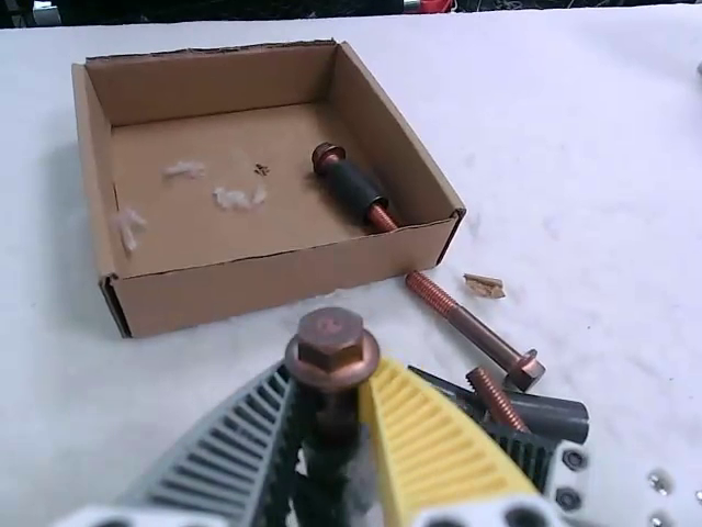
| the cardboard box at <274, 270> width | 0.159 metres |
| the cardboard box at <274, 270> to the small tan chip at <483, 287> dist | 0.106 metres |
